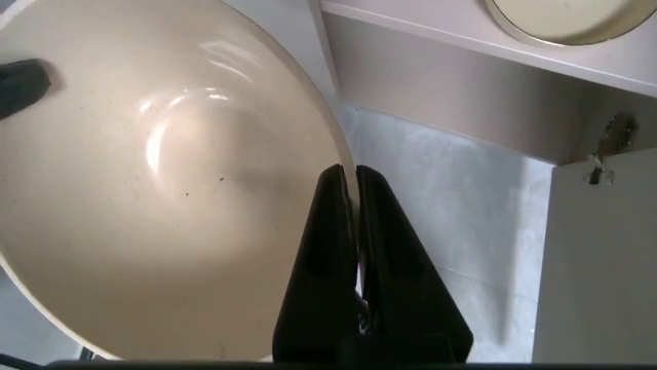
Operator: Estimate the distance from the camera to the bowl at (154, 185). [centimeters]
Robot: I'd say 17.4 cm.
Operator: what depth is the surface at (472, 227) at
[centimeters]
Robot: The camera is 67.6 cm from the surface at (472, 227).
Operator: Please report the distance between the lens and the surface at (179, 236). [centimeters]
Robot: 17.5 cm or so.
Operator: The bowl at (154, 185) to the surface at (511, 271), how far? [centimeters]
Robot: 69.1 cm
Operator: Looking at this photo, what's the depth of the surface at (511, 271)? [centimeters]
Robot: About 66.2 cm.
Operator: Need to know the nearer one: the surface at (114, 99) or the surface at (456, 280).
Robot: The surface at (114, 99) is nearer.
